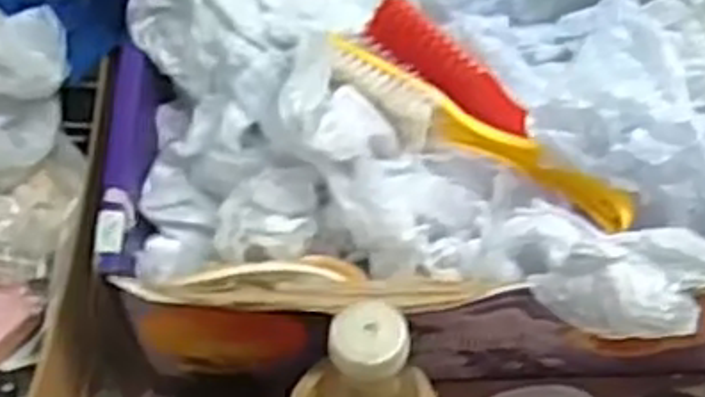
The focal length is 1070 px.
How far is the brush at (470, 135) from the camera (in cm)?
65.5
